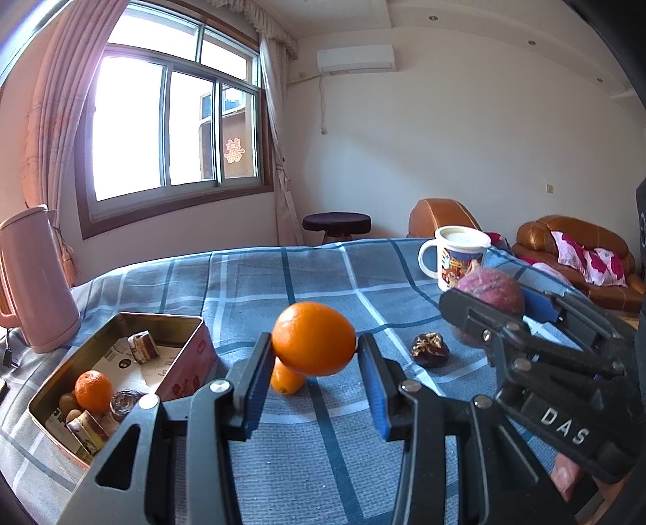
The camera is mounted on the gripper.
I need the actual distance from the spot at x=505, y=361 to the spot at x=267, y=129, not the on-screen one. [inches] 99.1
I need the actual distance from the spot at x=388, y=410 to the spot at x=382, y=91, not the on-screen one. [inches] 106.8
I need the actual distance from the spot at x=309, y=125 to the spot at x=227, y=261, not the on-screen one. [inches] 95.4
Does the spot at x=309, y=125 appear closer to the camera than the spot at x=388, y=410 in this picture? No.
From the camera, how far is the spot at x=505, y=361 (inches)? 2.6
